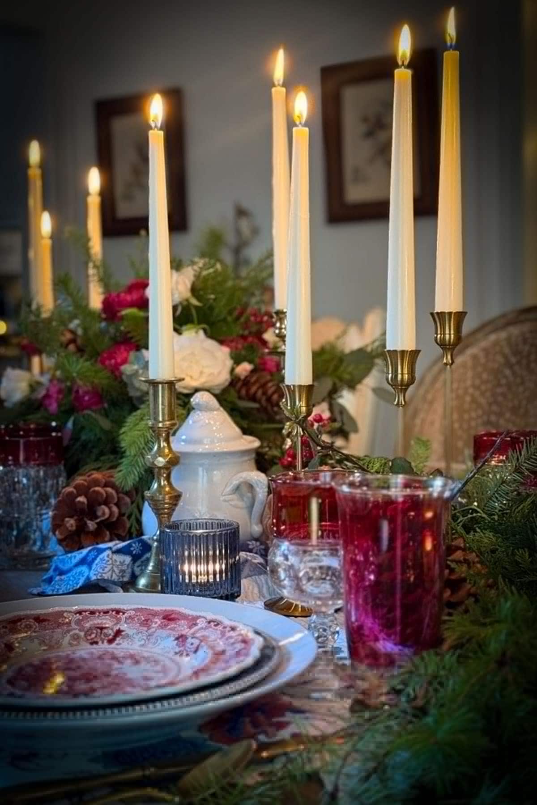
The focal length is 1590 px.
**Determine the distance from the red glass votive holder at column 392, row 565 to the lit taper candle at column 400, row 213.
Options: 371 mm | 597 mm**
371 mm

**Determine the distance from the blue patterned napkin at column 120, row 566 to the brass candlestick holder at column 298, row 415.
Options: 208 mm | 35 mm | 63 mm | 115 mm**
208 mm

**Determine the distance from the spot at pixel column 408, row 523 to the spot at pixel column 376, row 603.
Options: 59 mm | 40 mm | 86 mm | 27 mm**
59 mm

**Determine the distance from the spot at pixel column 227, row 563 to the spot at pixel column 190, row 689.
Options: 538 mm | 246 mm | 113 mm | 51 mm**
246 mm

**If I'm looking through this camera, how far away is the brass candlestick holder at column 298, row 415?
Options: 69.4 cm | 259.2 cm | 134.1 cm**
134.1 cm

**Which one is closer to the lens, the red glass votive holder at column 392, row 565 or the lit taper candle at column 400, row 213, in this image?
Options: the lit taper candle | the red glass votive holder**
the red glass votive holder

